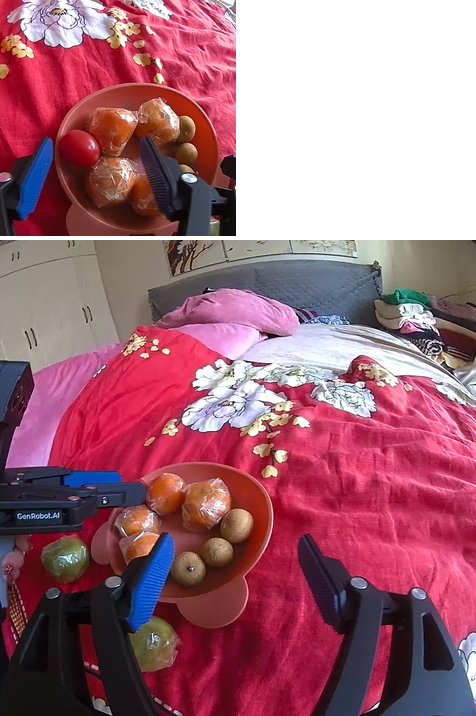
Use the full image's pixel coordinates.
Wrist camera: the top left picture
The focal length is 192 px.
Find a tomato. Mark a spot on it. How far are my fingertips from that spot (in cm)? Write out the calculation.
Where the fingertips would meet: at (94, 144), depth ≈ 13.1 cm
Tomato: at (80, 148), depth ≈ 13.1 cm
Forward = object depth − fingertip depth = 13.1 − 13.1 = 0.0 cm
Right of the fingertips ≈ -1.0 cm
Down from the fingertips ≈ 0.3 cm
Total distance = √(forward² + right² + down²) = √(0.0² + (-1.0)² + 0.3²) = 1.0 cm
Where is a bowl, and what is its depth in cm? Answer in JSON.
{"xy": [204, 120], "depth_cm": 17.6}
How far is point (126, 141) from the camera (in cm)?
14.4
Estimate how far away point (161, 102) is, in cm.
16.8
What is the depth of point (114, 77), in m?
0.207
